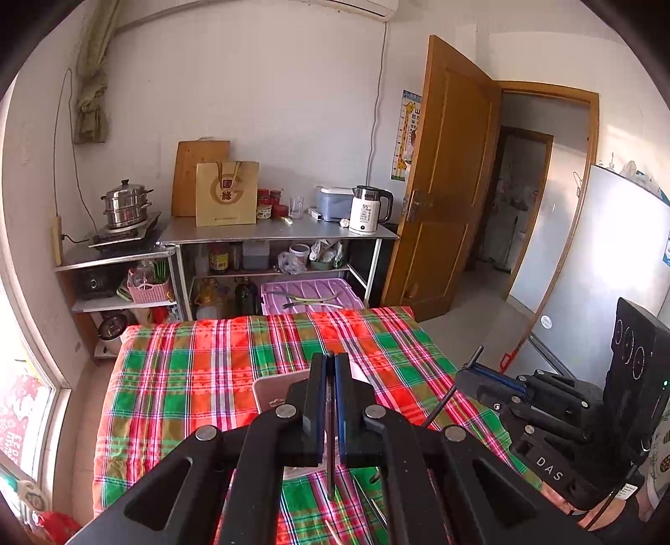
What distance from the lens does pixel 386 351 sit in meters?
0.588

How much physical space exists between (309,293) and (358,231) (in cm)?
46.0

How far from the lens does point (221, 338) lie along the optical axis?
0.542m

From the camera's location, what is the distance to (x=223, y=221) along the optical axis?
116.9 cm

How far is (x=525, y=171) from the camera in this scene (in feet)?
7.942

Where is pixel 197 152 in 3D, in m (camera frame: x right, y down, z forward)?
(-0.739, -0.771, 1.120)

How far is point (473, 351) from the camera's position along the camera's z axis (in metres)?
1.720

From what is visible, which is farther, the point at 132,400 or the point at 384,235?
the point at 384,235

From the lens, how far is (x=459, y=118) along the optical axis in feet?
3.639

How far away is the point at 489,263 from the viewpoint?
3279mm

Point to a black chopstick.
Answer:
[330,452]

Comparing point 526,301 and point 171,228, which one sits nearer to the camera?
point 171,228

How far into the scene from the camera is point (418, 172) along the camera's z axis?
1199mm

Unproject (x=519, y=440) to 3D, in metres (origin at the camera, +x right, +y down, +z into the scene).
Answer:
(0.104, 0.082, 0.096)

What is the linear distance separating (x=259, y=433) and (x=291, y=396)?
0.028 metres

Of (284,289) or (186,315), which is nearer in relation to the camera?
(186,315)

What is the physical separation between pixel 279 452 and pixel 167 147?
1.600 meters

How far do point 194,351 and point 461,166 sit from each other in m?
1.646
